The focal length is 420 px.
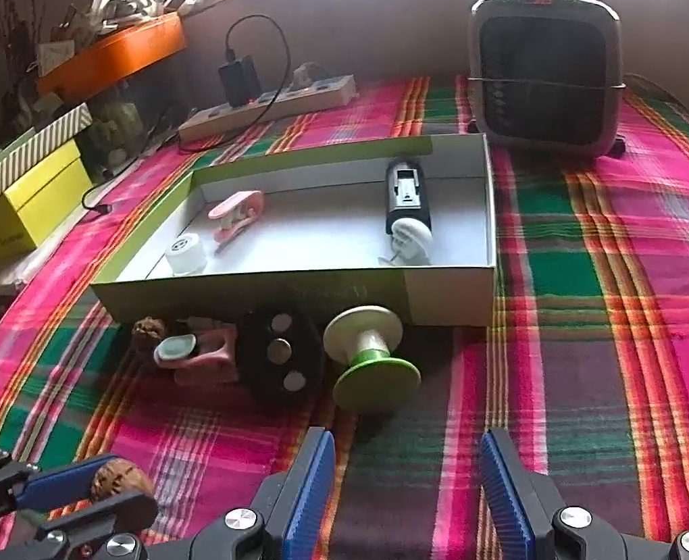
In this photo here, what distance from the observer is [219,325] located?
0.208m

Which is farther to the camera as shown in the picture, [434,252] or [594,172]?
[594,172]

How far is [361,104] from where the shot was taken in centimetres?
49.3

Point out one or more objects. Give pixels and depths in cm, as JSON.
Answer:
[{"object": "box", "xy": [298, 294], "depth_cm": 19.2}]

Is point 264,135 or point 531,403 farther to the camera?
point 264,135

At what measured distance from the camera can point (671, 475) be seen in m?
0.104

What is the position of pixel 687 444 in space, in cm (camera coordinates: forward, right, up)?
(11.1, 13.2, -6.0)

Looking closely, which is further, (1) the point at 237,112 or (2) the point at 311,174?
(1) the point at 237,112

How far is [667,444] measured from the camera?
0.114 m

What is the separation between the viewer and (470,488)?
128 mm

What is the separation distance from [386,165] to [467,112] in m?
0.174

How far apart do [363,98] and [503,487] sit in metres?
0.516

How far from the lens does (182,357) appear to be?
0.186 meters

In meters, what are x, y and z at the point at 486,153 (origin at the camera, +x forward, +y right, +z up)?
(0.237, 0.084, 0.080)

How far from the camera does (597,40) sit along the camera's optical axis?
21.5 centimetres

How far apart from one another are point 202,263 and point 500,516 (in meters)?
0.245

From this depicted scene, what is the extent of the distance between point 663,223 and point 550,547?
239mm

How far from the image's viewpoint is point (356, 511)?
13.3cm
